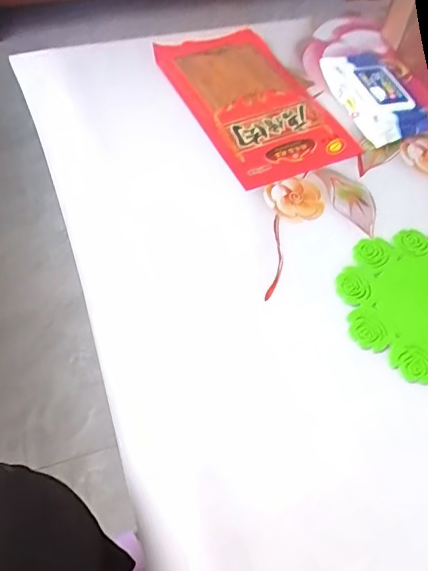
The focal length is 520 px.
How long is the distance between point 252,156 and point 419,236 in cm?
21.6

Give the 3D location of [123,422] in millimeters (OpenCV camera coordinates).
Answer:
(-85, 128, 482)

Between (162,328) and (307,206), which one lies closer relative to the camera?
(162,328)

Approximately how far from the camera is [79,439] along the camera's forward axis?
84.1 cm

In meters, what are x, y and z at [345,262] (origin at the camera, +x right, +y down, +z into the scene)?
(0.137, -0.024, 0.535)

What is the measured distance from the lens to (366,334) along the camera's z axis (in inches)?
19.13

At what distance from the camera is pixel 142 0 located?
2.132m

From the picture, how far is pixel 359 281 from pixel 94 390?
531 millimetres

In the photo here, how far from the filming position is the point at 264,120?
0.666m

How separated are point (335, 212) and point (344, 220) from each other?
15mm

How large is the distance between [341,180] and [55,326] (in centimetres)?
57.7

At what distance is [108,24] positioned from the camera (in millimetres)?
2055

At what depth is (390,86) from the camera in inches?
26.82

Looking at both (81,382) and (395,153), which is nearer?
(395,153)

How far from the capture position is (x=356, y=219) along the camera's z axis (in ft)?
1.881

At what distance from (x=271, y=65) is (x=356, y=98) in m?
0.137

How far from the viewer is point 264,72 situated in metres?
0.715

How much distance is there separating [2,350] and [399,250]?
2.364 feet

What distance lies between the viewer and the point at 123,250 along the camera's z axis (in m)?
0.512

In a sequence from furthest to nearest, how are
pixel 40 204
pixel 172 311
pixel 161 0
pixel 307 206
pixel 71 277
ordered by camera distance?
pixel 161 0, pixel 40 204, pixel 71 277, pixel 307 206, pixel 172 311

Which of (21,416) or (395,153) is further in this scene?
(21,416)

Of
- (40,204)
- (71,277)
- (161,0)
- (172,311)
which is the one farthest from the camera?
(161,0)

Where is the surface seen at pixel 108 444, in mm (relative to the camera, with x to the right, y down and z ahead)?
(-170, 256, 836)
